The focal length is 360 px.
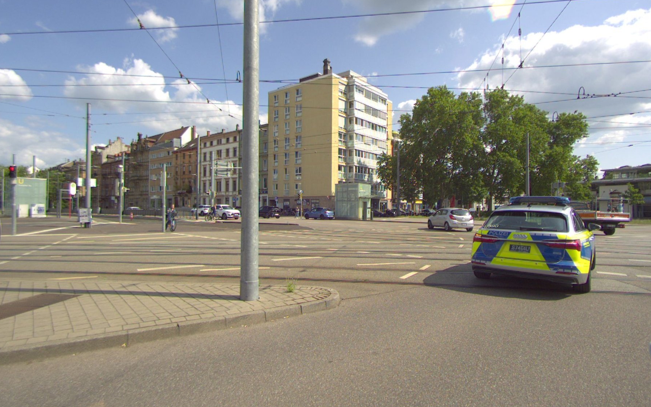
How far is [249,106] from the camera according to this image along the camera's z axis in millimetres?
4902

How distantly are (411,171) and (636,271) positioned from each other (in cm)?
4881

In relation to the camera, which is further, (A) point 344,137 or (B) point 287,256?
(A) point 344,137

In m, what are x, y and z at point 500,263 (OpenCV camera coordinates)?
(2.82, 0.93, 5.84)

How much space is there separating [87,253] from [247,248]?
7562mm

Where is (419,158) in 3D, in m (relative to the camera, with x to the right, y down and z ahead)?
(15.41, -7.17, 59.10)

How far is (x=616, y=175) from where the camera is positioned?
72.4 metres

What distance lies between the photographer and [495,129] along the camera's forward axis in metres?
51.7

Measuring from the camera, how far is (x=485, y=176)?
5561 cm

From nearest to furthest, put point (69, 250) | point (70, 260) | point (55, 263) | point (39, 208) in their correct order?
point (55, 263)
point (70, 260)
point (69, 250)
point (39, 208)

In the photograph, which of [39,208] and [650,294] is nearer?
[650,294]

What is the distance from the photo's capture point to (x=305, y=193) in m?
62.4

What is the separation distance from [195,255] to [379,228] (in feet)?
48.0

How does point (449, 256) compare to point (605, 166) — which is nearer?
point (449, 256)

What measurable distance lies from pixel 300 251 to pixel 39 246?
8.38 metres

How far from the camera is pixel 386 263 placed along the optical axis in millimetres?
8478

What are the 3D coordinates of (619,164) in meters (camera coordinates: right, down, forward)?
(63.33, -8.10, 77.84)

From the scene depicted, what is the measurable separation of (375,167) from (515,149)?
20635 millimetres

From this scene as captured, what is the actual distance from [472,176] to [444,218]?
35.7m

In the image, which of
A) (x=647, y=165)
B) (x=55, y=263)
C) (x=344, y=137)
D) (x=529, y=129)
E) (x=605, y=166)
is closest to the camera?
(x=55, y=263)

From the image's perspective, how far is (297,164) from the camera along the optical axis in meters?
63.9

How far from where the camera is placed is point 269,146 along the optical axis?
6811cm

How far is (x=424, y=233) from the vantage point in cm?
1822
